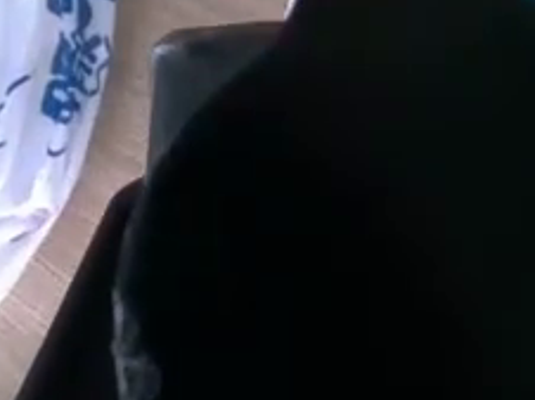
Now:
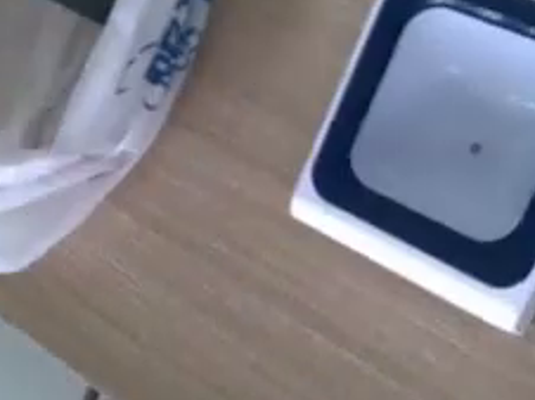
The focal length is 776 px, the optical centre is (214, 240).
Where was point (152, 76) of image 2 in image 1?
[51, 112]
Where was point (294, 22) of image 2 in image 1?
[231, 2]
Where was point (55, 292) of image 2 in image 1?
[6, 370]
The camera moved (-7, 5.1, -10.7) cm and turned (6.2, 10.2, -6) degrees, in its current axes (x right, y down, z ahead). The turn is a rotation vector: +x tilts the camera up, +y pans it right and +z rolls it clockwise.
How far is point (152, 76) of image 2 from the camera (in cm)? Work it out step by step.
Match in image 1: (51, 112)
Lens distortion: small
With the camera's turn undone = (51, 112) rotated by (-6.2, -10.2, 6) degrees = (-86, 168)
Parallax in x = -86 - 152 = -238 px
Pixels from centre = -86 - 214 = -300 px
Depth = (focal length * move right - pixels from centre * move ahead) / parallax = (776 * (-7) - (-300) * (-10.7)) / (-238) = (-5432 - 3210) / (-238) = -8642 / (-238) = 36.3 cm
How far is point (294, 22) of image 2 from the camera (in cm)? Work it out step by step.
Match in image 1: (231, 2)
Lens distortion: small
With the camera's turn undone = (231, 2) rotated by (-6.2, -10.2, 6) degrees = (114, 85)
Parallax in x = 114 - 294 = -180 px
Pixels from centre = 114 - 214 = -100 px
Depth = (focal length * move right - pixels from centre * move ahead) / parallax = (776 * (-7) - (-100) * (-10.7)) / (-180) = (-5432 - 1070) / (-180) = -6502 / (-180) = 36.1 cm
